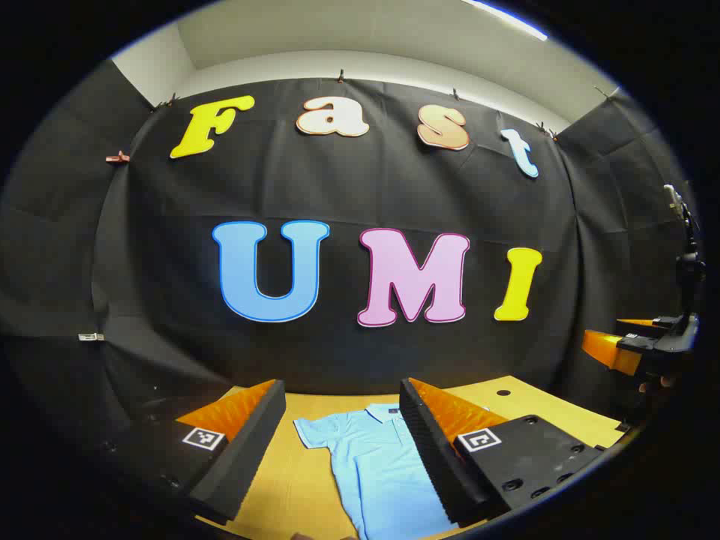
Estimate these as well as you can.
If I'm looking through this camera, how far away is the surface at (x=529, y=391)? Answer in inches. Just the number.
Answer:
23.1
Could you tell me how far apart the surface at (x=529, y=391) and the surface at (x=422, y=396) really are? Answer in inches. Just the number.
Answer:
33.3
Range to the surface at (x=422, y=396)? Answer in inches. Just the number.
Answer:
4.6
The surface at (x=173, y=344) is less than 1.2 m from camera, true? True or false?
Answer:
True
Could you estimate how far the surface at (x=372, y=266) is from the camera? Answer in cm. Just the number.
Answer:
66.7
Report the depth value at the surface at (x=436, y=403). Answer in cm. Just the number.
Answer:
10.7
